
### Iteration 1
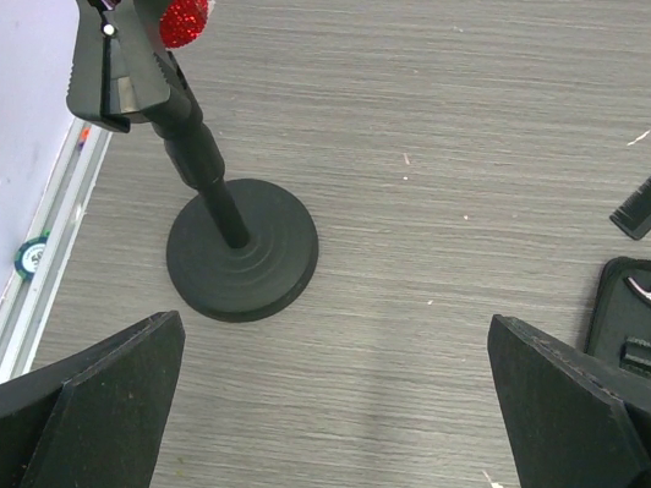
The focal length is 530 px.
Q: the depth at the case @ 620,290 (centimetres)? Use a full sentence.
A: The distance from the camera to the case @ 620,290 is 35.7 centimetres.
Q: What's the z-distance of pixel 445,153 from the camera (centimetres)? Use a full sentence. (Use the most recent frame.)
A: The depth of pixel 445,153 is 41.7 centimetres.

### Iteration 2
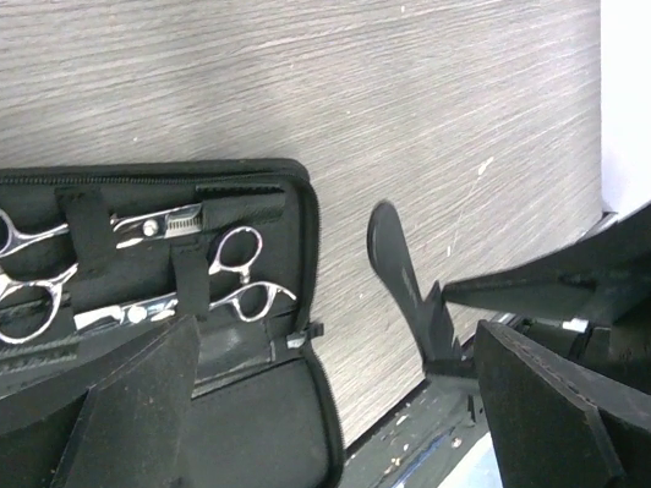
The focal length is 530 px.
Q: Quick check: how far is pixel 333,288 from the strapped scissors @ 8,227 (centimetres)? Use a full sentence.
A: Pixel 333,288 and the strapped scissors @ 8,227 are 20.0 centimetres apart.
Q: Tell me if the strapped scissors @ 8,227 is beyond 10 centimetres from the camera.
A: yep
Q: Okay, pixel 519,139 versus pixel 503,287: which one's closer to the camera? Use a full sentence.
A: Measured from the camera, the closer of pixel 519,139 and pixel 503,287 is pixel 503,287.
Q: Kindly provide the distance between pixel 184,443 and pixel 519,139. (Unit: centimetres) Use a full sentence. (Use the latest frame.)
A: A string stretched from pixel 184,443 to pixel 519,139 would measure 41.1 centimetres.
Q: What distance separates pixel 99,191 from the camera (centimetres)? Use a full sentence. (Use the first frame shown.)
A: The camera sees pixel 99,191 at a depth of 42.3 centimetres.
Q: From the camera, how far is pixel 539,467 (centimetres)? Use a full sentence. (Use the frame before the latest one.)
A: As far as I can tell, pixel 539,467 is 10.9 centimetres from the camera.
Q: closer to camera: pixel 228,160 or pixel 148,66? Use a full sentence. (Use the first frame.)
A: Of pixel 148,66 and pixel 228,160, the one nearer the lens is pixel 148,66.
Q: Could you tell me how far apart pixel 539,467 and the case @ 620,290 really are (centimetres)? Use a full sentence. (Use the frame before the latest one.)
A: A string stretched from pixel 539,467 to the case @ 620,290 would measure 29.5 centimetres.
